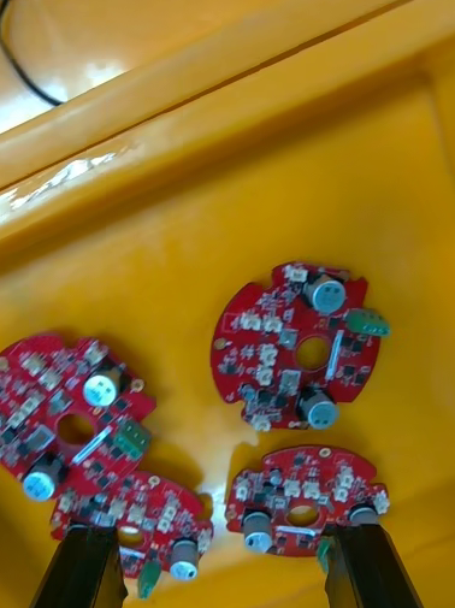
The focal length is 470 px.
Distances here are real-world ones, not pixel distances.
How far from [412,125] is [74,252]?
0.17m

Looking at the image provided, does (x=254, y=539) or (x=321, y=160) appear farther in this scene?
(x=254, y=539)

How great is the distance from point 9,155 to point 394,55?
13.3cm

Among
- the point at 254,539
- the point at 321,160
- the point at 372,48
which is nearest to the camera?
the point at 372,48

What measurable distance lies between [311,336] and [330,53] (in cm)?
13.2

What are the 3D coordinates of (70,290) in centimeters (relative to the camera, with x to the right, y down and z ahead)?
(-7.9, -0.6, 23.7)

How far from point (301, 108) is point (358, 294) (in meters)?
0.10

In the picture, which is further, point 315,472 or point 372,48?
point 315,472

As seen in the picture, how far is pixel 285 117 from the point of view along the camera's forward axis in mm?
176

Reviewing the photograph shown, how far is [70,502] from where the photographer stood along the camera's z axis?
0.836 feet

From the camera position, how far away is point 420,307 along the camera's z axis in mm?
249

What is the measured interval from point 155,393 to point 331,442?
104 millimetres

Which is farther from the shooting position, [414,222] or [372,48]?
[414,222]

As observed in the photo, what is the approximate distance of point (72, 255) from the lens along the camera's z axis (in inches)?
9.16

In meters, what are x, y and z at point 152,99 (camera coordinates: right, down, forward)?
(-0.025, -0.067, 0.157)

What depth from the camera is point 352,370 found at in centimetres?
25.2

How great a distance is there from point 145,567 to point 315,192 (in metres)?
0.24

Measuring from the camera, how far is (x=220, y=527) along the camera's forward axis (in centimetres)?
28.3

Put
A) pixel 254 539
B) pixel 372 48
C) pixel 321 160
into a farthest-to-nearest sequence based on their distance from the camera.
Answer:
pixel 254 539, pixel 321 160, pixel 372 48

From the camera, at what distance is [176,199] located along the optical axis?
0.23 metres

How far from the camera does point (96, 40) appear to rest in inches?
8.23

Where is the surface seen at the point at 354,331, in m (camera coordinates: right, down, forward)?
(0.064, 0.014, 0.237)

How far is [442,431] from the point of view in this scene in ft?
0.89
